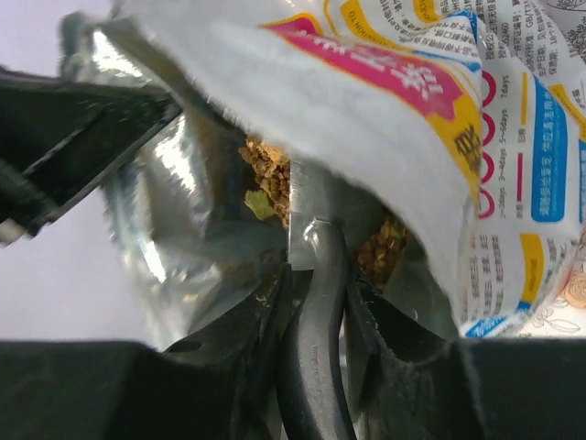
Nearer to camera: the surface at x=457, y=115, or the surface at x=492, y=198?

the surface at x=457, y=115

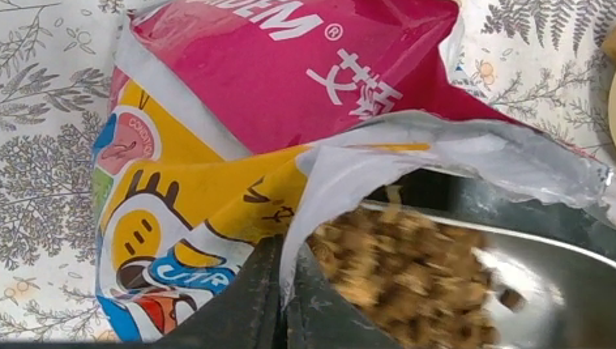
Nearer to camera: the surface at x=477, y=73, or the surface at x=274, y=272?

the surface at x=274, y=272

